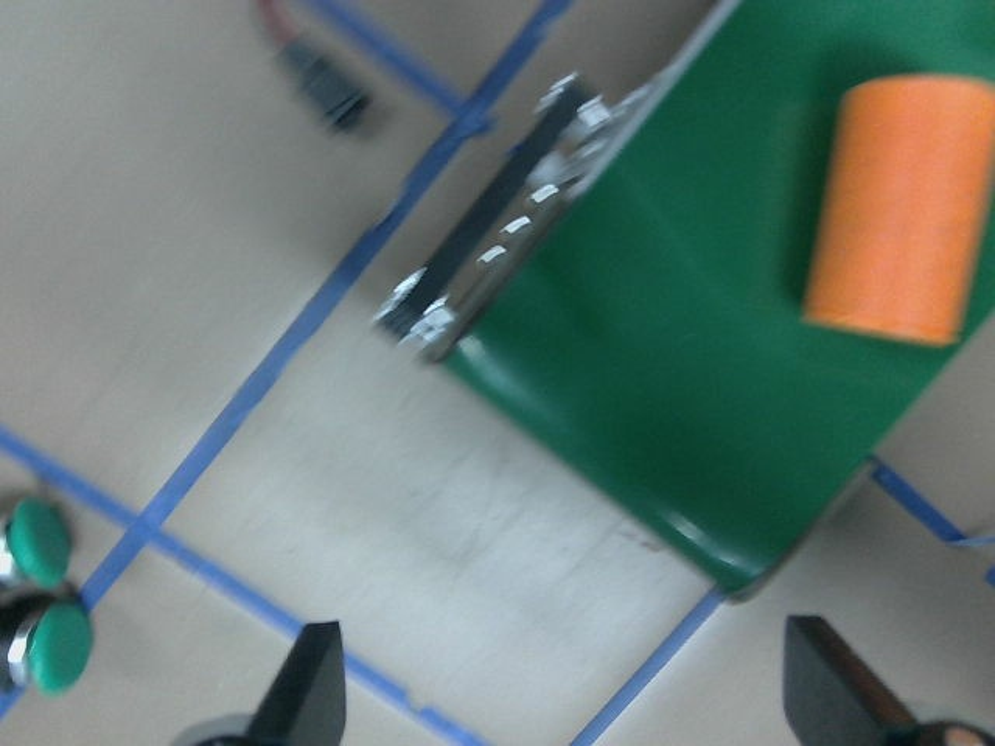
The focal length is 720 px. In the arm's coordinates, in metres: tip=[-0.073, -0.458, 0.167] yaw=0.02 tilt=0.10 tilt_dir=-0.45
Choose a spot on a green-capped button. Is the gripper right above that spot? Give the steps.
Green-capped button: at (36, 532)
Spot straight below the gripper: (496, 441)
Gap right in the picture: about -0.203 m
Gap up in the picture: about -0.030 m
Picture right, in the arm's axes = (cos(yaw), sin(yaw)) = (cos(0.02), sin(0.02)) = (1.000, 0.020)
Picture up, in the arm's axes = (-sin(yaw), cos(yaw)) = (-0.020, 1.000)
Move = gap right * picture right + gap up * picture up = -0.203 * (1.000, 0.020) + (-0.030) * (-0.020, 1.000) = (-0.202, -0.034) m
Target = tip + move = (-0.073, -0.458) + (-0.202, -0.034) = (-0.275, -0.492) m
Distance to move = sqrt((-0.202)^2 + (-0.034)^2) = 0.205 m
Lined up (within 0.02 m)? 0.205 >= 0.02, so no
